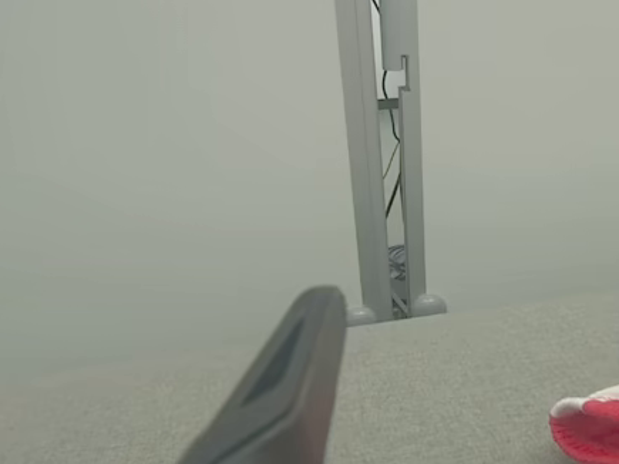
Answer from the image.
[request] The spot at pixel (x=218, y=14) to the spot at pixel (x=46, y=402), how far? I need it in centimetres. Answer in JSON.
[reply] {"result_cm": 37.3}
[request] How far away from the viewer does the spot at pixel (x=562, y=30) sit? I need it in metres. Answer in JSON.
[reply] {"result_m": 0.677}
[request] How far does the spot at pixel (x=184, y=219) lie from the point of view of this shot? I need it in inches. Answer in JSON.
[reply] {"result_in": 28.5}
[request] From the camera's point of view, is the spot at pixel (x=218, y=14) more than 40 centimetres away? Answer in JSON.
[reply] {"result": true}
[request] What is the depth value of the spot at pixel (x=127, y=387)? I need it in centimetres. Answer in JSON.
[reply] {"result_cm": 43.0}
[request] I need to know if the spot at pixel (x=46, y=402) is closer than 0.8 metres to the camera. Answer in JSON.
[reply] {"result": true}
